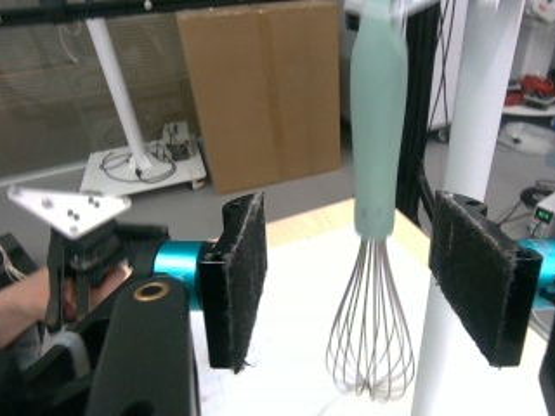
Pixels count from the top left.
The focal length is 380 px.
If I'm looking through this camera, how far away is point x=174, y=196? Roughly is fine.
Answer:
2.1 metres from the camera.
What's the z-distance of point x=462, y=392 from the camera? Roughly is fine.
Answer:
0.4 metres.
is point x=304, y=357 nearer to camera compared to point x=208, y=156
(Y/N)
Answer:
Y.
What's the z-distance of point x=318, y=77 from the camera? Roughly is fine.
Answer:
It's roughly 1.9 metres from the lens.
Of point x=56, y=54 and point x=462, y=123, which is a longer way from the camera?
Answer:
Point x=56, y=54 sits farther back.
Please give distance of point x=304, y=357 from point x=56, y=54. Roughly is fine.
Answer:
Close to 2.4 metres.
